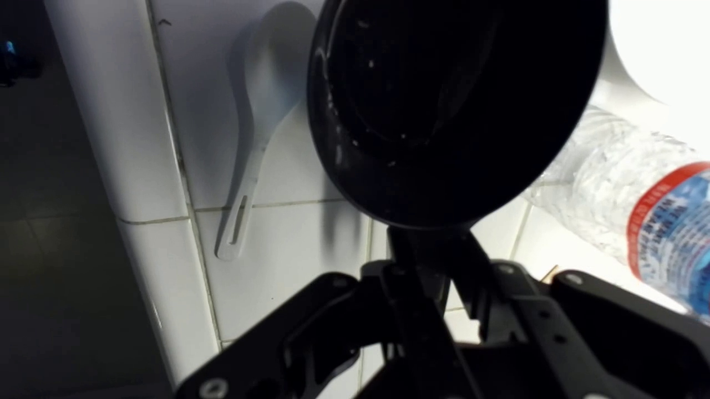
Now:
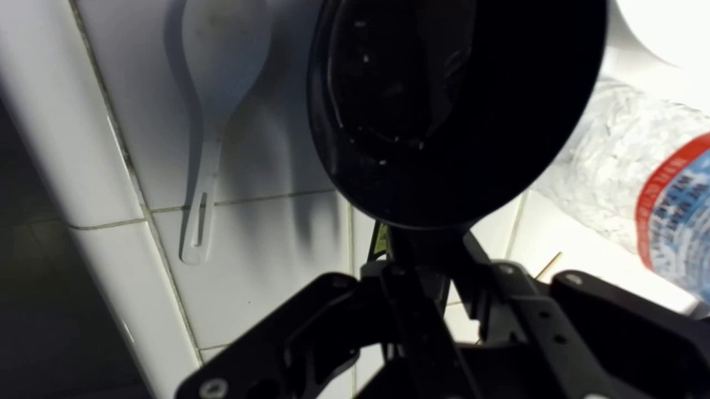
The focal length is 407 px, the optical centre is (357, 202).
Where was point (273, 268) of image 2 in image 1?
[296, 267]
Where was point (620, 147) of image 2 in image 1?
[615, 172]
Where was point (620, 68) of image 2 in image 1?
[614, 102]
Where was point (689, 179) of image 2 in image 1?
[671, 202]
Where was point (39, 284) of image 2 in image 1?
[33, 280]
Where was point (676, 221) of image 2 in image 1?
[661, 236]
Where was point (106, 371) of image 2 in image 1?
[94, 371]
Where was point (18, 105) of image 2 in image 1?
[95, 111]
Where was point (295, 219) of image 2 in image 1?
[322, 223]
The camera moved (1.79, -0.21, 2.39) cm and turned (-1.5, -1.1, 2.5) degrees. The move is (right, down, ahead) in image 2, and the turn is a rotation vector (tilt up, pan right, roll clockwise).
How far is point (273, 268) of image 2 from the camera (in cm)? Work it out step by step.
Same point in image 1: (296, 267)
Lens distortion: small
With the camera's turn undone = (296, 267) rotated by (1.5, 1.1, -2.5) degrees = (307, 258)
Disparity in x = 307 - 273 = 34 px
Pixels from centre = 307 - 357 = -50 px
Depth = (focal length * move right - pixels from centre * move ahead) / disparity = (407 * 1.79 - (-50) * 2.39) / 34 = (728.53 - (-119.5)) / 34 = 848.03 / 34 = 24.9 cm
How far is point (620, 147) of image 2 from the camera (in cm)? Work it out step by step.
Same point in image 1: (615, 172)
Lens distortion: small
With the camera's turn undone = (615, 172) rotated by (1.5, 1.1, -2.5) degrees = (625, 149)
Disparity in x = 625 - 620 = 5 px, too small to triangulate
Depth by eye: about 14.4 cm
